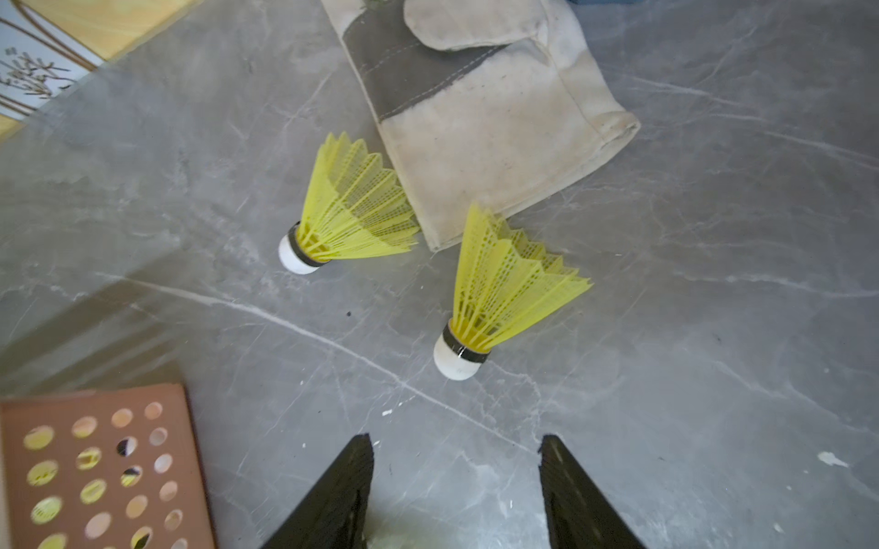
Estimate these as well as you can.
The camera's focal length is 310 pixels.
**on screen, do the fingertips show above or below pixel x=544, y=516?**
Above.

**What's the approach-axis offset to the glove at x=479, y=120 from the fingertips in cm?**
14.3 cm.

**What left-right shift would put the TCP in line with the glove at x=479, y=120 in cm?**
1.6 cm to the right.

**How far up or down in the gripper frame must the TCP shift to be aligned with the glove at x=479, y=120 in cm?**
8.4 cm up.

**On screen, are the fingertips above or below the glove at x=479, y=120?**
Below.

